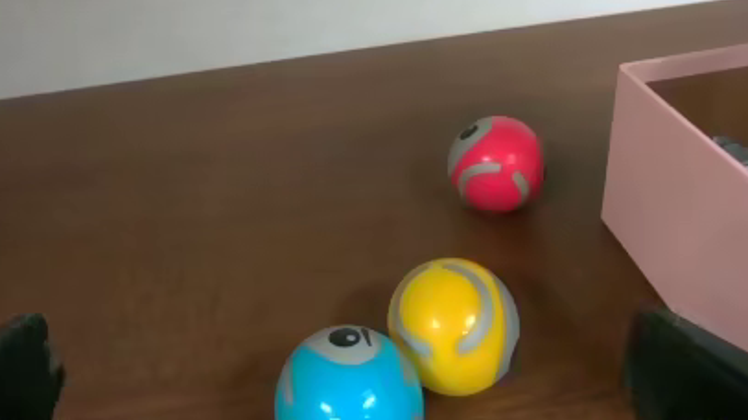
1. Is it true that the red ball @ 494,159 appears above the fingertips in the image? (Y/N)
Y.
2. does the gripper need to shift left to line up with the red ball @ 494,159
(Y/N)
N
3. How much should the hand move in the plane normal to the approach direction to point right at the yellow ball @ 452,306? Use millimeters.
It's 44 mm to the right and 105 mm down in the gripper's frame.
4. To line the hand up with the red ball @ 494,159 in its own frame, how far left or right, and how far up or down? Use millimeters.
The alignment correction needed for the red ball @ 494,159 in gripper coordinates is 86 mm to the right and 97 mm down.
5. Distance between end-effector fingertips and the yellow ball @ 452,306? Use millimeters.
167 mm, roughly.
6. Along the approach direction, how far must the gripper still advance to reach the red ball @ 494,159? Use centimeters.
It's 23.6 cm.
